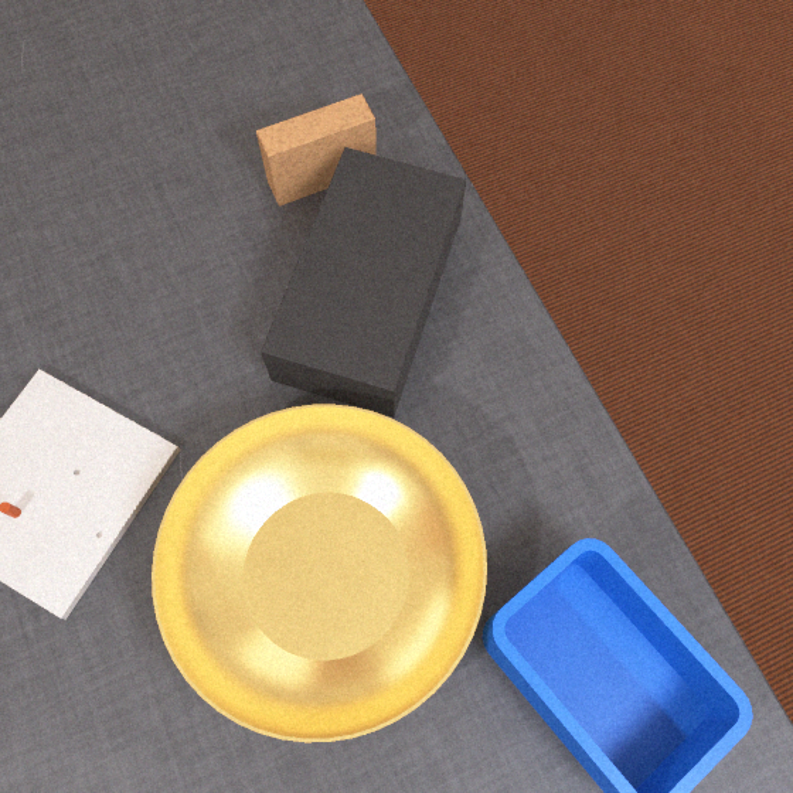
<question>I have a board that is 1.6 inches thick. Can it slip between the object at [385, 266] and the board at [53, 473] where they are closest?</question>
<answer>Yes</answer>
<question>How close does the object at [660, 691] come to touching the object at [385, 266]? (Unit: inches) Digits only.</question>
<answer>5.8</answer>
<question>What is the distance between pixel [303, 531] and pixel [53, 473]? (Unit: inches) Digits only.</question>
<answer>7.0</answer>
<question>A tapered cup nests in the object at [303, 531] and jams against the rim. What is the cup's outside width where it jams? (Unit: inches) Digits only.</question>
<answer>7.8</answer>
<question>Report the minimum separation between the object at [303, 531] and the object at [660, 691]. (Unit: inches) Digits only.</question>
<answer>0.3</answer>
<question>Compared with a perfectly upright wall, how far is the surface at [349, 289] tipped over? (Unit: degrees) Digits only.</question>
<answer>90</answer>
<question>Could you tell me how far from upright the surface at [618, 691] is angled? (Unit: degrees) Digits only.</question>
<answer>90</answer>
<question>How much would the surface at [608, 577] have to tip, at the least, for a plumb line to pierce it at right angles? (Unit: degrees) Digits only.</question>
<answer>90</answer>
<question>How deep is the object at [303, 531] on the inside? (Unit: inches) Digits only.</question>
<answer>2.0</answer>
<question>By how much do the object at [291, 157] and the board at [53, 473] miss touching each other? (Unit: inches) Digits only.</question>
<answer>8.1</answer>
